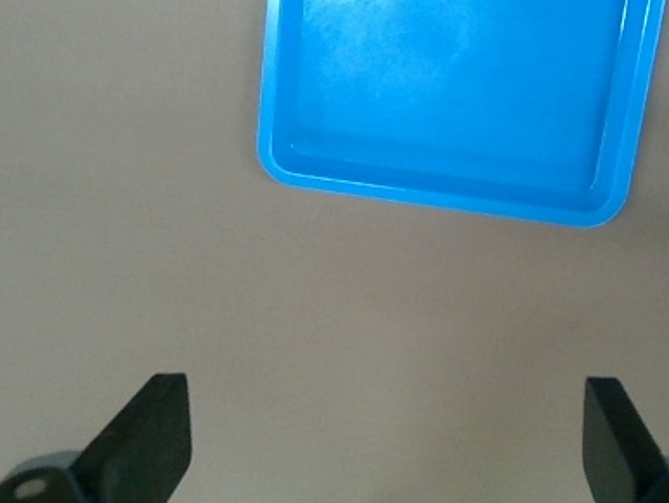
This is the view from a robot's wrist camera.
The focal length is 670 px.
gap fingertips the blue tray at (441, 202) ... 44 centimeters.
